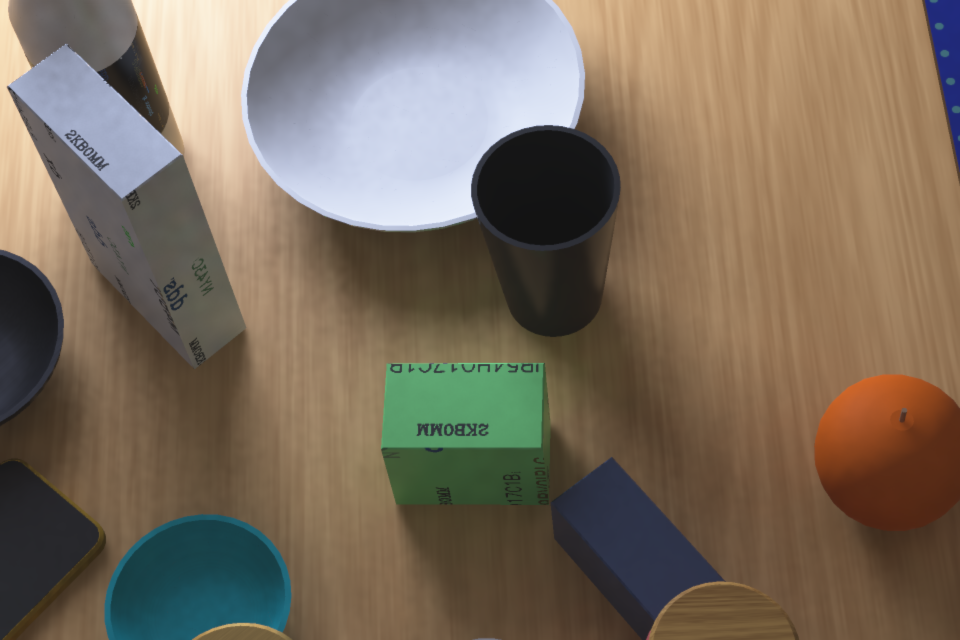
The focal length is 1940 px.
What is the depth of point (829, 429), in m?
0.914
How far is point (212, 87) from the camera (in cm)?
110.7
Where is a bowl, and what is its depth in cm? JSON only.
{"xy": [403, 100], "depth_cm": 108.7}
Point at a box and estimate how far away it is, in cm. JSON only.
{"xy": [130, 203], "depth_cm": 88.1}
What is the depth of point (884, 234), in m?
1.026
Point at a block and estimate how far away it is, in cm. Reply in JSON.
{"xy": [626, 545], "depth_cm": 90.1}
